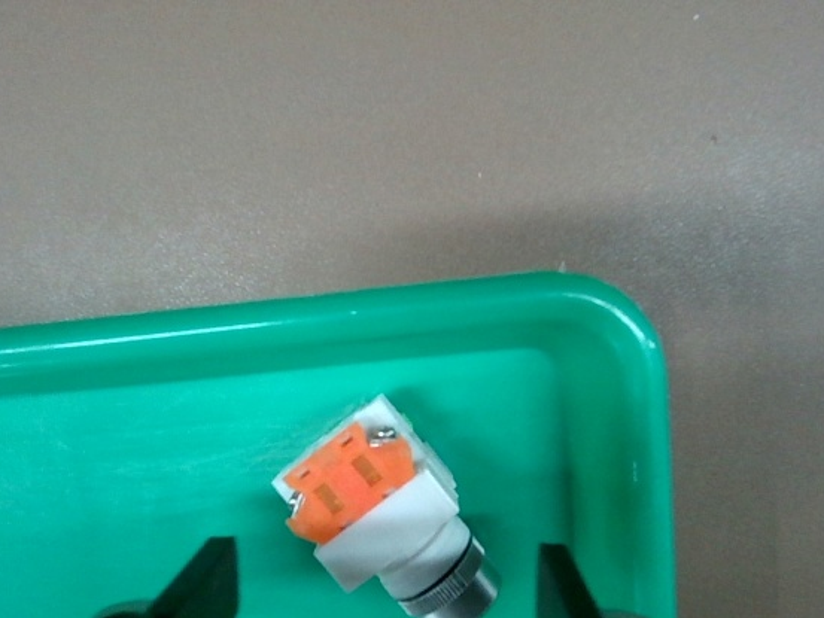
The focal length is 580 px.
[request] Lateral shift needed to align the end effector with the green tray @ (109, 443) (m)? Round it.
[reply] Left by 0.08 m
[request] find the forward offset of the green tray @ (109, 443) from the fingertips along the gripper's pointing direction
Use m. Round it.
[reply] About 0.01 m
